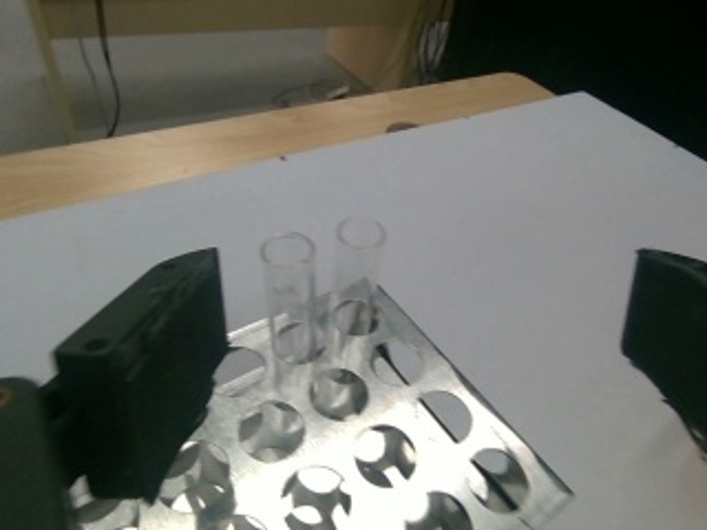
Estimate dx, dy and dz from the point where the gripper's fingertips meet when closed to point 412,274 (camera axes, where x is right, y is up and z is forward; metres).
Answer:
(0.022, -0.004, 0.190)

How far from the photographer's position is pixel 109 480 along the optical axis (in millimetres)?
69

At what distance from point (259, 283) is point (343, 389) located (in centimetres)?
13.9

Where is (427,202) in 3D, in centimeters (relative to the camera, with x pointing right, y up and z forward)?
(5.6, 4.7, 35.9)

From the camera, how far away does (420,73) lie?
184.4 cm

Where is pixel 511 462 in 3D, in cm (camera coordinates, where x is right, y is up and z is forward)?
(4.8, -6.0, 14.2)

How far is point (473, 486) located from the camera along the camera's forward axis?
0.444 ft

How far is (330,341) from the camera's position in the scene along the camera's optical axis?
0.164 meters

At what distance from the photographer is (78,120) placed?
1570 millimetres

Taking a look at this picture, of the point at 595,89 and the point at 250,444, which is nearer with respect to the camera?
the point at 250,444

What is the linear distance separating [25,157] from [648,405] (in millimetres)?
446

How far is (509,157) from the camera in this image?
1.390 feet

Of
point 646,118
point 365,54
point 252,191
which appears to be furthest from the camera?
point 365,54

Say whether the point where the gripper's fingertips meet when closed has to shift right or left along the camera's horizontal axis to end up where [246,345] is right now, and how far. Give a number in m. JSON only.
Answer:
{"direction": "left", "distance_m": 0.050}

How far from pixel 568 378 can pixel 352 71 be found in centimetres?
210.7

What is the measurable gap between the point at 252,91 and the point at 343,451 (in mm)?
1964

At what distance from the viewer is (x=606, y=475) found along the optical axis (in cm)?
21.9

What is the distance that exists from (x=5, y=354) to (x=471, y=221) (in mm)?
285

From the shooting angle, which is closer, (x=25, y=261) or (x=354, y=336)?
(x=354, y=336)

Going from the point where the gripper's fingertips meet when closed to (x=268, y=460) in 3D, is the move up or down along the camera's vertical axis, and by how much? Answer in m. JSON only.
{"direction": "down", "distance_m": 0.052}

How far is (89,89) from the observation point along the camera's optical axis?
5.582 ft

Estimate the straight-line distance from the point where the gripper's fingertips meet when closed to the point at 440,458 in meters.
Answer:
0.062

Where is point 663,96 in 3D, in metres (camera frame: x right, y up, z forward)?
(0.701, 0.382, 1.045)

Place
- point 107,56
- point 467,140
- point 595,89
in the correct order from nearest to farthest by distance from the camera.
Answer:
point 467,140 < point 595,89 < point 107,56

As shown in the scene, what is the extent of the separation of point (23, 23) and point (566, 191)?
2.566m

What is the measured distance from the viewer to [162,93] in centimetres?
180.7

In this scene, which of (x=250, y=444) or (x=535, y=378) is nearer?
(x=250, y=444)
